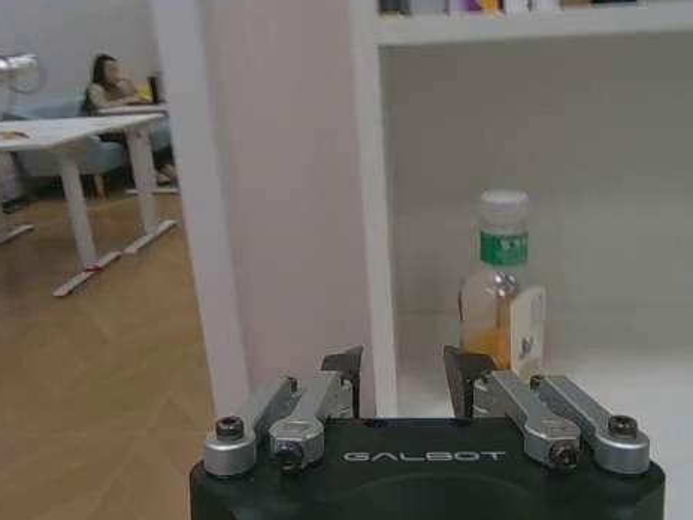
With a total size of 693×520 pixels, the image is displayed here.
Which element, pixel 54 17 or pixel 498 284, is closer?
pixel 498 284

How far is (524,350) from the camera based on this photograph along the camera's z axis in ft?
1.62

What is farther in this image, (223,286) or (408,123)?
(223,286)

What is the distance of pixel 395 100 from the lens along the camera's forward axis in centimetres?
64.8

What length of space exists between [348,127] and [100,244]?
3.33 meters

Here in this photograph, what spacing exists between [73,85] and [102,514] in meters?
4.80

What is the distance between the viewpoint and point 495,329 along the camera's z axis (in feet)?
1.61

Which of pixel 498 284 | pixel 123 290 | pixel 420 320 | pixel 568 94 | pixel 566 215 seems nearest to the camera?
pixel 498 284

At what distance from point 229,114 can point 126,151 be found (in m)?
4.66

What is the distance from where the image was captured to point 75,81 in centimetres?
537.3

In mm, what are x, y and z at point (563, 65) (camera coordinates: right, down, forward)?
(237, -212, 618)

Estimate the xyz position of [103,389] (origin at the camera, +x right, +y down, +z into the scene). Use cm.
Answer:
(-83.2, 44.2, 207.9)

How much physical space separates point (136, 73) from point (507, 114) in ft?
20.85

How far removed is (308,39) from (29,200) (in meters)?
4.92

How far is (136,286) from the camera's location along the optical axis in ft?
9.72

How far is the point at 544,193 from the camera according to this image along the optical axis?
670mm

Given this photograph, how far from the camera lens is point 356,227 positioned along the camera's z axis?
0.71 metres

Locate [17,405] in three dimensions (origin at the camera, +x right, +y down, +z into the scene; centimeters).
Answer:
(-109.5, 48.3, 202.7)

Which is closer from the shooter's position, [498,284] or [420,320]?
[498,284]

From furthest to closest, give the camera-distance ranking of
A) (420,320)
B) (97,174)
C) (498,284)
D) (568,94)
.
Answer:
(97,174), (420,320), (568,94), (498,284)

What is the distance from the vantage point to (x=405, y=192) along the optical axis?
68.5 centimetres

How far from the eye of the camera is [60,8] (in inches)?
205.21

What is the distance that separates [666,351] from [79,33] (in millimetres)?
6000
